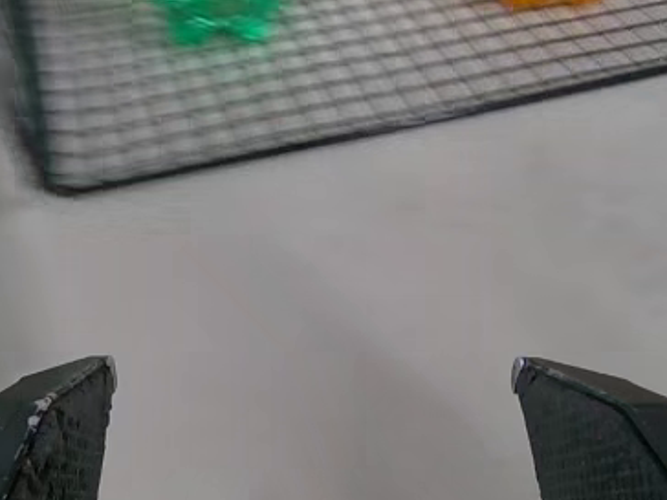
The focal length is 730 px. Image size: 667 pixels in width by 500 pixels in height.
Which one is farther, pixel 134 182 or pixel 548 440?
pixel 134 182

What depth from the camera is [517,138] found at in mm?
253

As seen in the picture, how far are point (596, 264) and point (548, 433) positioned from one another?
0.418 ft

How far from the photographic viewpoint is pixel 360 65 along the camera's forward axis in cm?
28.8

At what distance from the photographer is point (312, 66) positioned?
0.287 meters

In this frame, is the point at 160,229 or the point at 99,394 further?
the point at 160,229

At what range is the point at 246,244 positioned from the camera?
0.214m

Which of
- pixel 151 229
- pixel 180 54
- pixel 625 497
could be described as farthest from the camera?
pixel 180 54

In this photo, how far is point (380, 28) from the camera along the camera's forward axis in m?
0.306

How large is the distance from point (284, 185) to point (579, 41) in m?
0.140

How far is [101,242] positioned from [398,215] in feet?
0.295

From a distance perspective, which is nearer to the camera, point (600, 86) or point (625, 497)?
point (625, 497)

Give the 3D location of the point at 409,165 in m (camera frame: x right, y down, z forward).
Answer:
(0.024, -0.027, 0.242)

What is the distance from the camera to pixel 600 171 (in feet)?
0.796

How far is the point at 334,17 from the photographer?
313 millimetres

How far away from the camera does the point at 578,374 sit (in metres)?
0.094

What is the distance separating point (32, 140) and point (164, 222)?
0.067 metres

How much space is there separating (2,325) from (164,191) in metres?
0.068

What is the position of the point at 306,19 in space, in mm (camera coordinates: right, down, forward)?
(-12, -96, 313)

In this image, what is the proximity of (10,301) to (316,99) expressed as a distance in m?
0.132

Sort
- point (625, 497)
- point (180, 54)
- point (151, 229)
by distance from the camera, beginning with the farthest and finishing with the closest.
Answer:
point (180, 54) → point (151, 229) → point (625, 497)

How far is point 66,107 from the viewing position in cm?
26.4

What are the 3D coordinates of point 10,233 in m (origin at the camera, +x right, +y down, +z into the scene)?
(-0.099, -0.006, 0.215)
